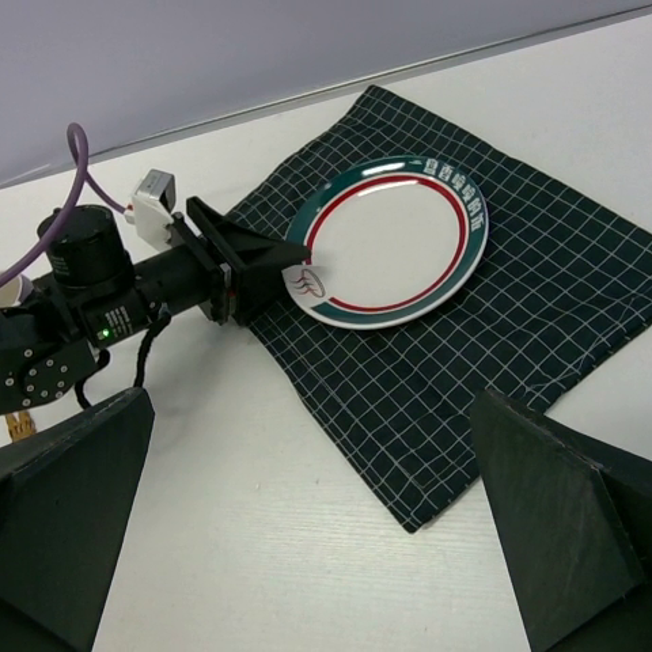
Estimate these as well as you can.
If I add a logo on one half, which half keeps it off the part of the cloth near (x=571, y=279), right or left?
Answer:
Left
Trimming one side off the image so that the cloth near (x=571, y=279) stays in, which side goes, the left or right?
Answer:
Left
